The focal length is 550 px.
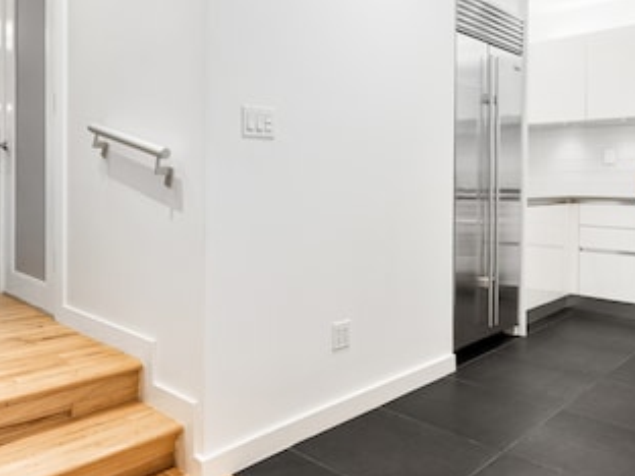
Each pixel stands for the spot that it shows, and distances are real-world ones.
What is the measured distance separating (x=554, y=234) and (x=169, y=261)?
3.50 meters

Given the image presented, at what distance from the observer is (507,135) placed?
12.5ft

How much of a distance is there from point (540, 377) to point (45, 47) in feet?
10.8

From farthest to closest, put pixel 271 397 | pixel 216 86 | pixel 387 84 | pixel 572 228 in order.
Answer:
1. pixel 572 228
2. pixel 387 84
3. pixel 271 397
4. pixel 216 86

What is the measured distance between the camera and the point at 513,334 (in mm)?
4069

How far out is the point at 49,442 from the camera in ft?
6.38

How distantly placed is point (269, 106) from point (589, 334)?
311 centimetres

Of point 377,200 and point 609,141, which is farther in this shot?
point 609,141

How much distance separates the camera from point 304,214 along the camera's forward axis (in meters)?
2.30

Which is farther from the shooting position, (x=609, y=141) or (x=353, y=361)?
(x=609, y=141)

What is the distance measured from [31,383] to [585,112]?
4.80 meters

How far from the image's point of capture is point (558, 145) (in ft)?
18.2

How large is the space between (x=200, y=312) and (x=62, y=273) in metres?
1.25

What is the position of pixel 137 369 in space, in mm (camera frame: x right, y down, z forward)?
(-750, 528, 2275)

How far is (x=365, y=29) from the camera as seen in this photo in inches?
98.9

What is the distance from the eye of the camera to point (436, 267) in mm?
3151

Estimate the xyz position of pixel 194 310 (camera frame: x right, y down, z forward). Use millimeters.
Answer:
(-454, 252, 1998)

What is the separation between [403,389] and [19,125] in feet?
9.00

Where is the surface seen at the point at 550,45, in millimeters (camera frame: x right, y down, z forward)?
(2111, -1794, 5158)

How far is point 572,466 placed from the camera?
7.52 ft

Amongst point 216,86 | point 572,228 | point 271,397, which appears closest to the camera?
point 216,86

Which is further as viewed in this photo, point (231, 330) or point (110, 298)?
point (110, 298)

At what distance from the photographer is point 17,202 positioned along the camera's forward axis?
3.35 meters
